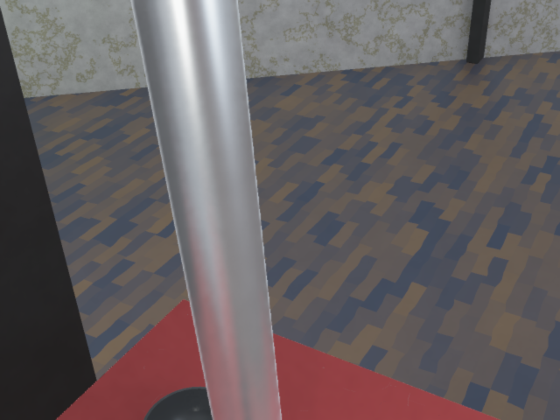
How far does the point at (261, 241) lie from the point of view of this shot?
about 37.0 cm
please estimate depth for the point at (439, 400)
about 74.9 cm
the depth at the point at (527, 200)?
about 223.9 cm
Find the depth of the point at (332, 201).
about 227.9 cm
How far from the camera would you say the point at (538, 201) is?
about 223.2 cm
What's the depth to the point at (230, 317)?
about 37.8 cm
